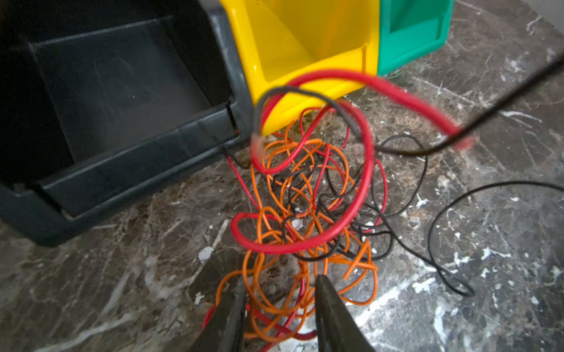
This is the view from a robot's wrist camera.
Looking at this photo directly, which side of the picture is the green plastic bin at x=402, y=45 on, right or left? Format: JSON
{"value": "right"}
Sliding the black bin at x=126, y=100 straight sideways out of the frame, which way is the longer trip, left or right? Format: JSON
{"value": "right"}
